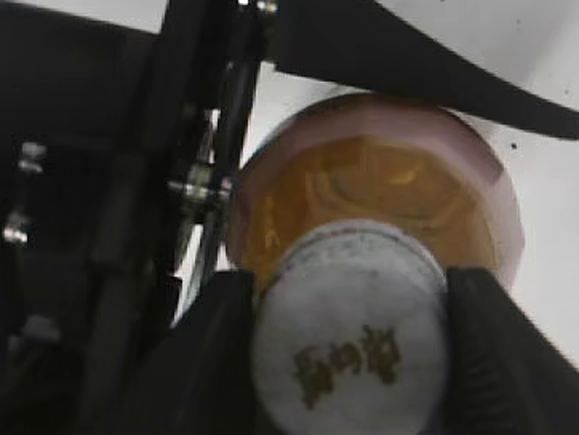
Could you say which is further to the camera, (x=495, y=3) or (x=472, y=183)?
(x=495, y=3)

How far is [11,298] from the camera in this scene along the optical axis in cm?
14.7

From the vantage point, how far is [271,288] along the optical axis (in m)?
0.113

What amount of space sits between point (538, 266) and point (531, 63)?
3.31 inches

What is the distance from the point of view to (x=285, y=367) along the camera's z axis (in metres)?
0.109

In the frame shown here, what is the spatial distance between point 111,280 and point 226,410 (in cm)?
5.4

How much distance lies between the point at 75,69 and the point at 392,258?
0.233ft

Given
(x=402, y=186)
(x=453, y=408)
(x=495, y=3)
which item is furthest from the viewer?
(x=495, y=3)

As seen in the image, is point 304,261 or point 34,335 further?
point 34,335

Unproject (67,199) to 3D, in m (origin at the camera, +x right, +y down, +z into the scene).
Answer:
(-0.036, -0.003, 0.132)

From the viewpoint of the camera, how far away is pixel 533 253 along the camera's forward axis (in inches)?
12.60

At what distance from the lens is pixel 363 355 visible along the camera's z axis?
0.107m

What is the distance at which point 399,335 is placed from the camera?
106mm

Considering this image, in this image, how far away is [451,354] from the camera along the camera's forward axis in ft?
0.350

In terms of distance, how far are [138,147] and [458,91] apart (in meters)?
0.064

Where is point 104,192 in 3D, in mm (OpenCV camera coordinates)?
(-30, -4, 131)

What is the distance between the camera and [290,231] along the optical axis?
144mm

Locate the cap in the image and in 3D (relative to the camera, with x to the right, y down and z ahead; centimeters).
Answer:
(349, 359), at (0.8, 1.9, 10.8)
